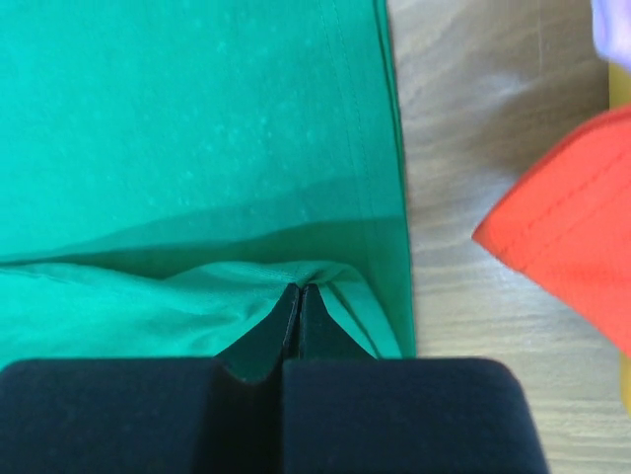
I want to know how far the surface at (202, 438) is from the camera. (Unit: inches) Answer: It's roughly 1.4 inches from the lens.
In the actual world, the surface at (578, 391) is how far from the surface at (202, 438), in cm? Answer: Straight line: 20.3 centimeters.
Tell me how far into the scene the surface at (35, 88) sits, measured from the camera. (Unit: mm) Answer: 204 millimeters.
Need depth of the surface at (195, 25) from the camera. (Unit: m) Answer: Approximately 0.164 meters.
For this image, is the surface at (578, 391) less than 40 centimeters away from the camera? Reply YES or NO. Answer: YES
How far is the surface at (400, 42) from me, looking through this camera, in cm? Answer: Roughly 14.5 centimeters from the viewpoint.
